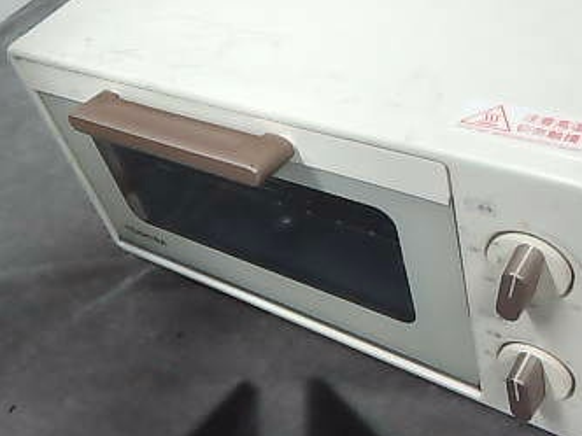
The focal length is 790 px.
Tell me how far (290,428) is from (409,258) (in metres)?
0.155

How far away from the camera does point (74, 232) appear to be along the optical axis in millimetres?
657

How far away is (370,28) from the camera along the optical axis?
38.8 cm

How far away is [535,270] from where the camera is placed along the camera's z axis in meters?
0.315

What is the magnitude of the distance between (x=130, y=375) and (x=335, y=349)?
14.1 cm

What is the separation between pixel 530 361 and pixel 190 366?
0.797ft

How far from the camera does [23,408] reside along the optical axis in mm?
533

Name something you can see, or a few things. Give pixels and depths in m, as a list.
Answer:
- oven [405,133]: 0.326 m

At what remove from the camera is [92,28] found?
18.19 inches

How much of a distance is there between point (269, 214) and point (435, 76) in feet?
0.464

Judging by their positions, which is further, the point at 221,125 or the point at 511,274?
the point at 221,125

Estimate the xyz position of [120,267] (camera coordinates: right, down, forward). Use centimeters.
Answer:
(-13.3, 3.8, 61.3)

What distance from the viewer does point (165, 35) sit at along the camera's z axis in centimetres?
43.5

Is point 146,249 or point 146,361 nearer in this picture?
point 146,361

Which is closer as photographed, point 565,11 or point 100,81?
point 565,11

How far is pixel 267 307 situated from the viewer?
518 mm

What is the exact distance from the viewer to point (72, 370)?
548 millimetres

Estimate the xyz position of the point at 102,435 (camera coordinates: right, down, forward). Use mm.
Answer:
(-120, 139, 502)
